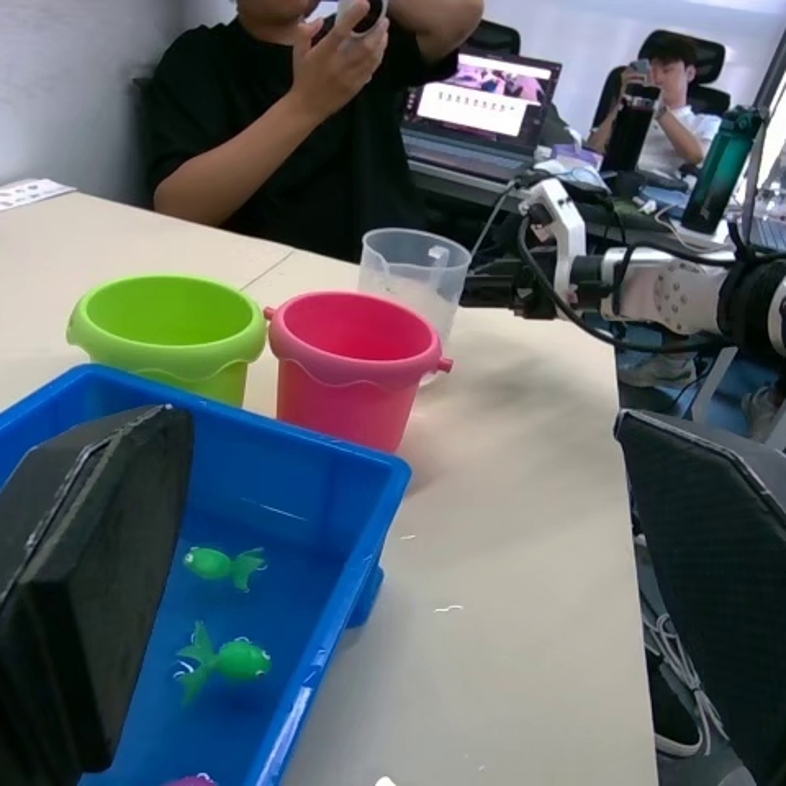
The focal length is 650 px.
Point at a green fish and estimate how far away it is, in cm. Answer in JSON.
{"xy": [210, 564], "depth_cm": 31.2}
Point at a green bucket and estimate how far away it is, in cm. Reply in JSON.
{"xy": [151, 318], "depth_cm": 43.2}
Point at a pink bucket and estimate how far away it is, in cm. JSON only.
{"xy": [336, 385], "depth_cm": 36.4}
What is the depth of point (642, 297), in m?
0.489
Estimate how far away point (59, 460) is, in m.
0.069
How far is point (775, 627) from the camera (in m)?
0.063
